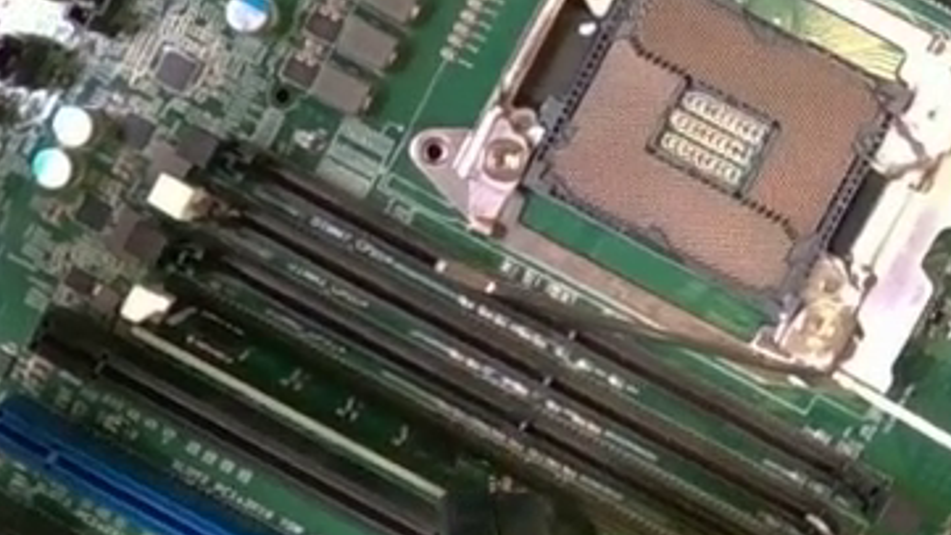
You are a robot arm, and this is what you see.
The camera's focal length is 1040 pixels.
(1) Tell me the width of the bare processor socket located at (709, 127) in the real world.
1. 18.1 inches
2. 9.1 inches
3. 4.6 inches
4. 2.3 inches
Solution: 4.
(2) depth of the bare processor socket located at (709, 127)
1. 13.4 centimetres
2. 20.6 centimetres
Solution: 2.
